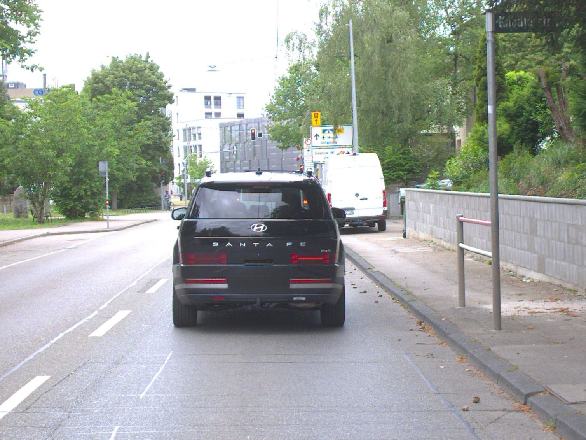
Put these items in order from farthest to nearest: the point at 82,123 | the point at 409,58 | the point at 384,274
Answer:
the point at 82,123 → the point at 409,58 → the point at 384,274

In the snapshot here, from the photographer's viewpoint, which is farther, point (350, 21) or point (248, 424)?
point (350, 21)

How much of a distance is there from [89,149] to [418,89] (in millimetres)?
21765

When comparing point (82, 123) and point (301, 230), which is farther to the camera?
point (82, 123)

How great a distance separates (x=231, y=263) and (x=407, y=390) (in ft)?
13.8

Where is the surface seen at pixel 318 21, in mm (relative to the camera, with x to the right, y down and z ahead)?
(1143, -8999, 60978)

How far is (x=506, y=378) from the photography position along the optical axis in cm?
1004

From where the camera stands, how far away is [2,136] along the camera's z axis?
6900 cm

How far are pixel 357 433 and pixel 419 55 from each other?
161 ft

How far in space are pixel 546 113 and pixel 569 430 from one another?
1007 inches

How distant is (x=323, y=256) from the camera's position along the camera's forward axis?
44.2ft

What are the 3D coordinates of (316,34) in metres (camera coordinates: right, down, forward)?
(1.09, -8.38, 60.56)

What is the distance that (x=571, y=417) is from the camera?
7.95m

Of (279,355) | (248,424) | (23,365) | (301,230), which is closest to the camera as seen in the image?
(248,424)

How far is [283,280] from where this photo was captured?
13417mm

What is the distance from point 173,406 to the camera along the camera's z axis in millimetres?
8939

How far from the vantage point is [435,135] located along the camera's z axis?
60144mm

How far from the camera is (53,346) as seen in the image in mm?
12283

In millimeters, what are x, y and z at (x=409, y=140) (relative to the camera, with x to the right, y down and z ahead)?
(5255, -3553, 59871)

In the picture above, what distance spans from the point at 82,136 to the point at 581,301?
5024 centimetres

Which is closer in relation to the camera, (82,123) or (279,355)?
(279,355)

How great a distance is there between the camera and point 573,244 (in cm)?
1768

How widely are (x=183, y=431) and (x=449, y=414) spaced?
69.6 inches
